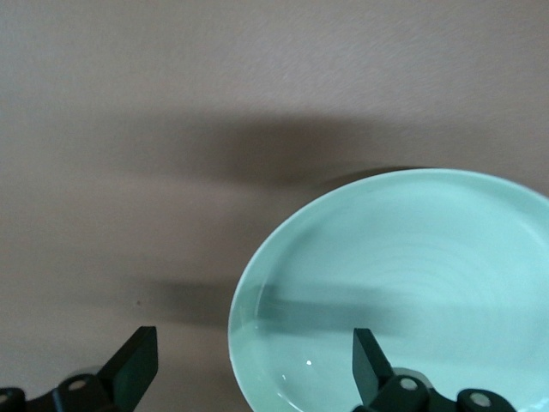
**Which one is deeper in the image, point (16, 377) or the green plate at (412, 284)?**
point (16, 377)

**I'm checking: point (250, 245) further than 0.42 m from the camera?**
no

